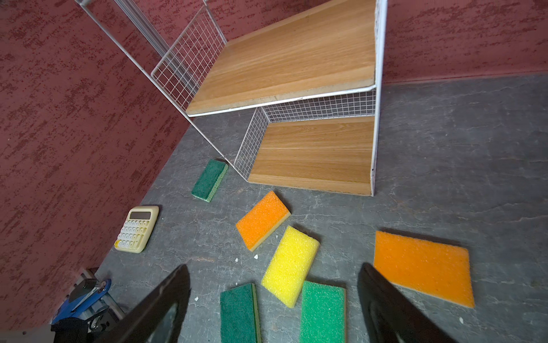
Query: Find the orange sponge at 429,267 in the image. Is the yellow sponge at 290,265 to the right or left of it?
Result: left
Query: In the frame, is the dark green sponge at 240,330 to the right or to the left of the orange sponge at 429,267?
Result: left
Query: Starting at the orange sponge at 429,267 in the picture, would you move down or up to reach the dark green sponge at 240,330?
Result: down
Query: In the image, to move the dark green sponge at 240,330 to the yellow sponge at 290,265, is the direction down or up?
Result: up
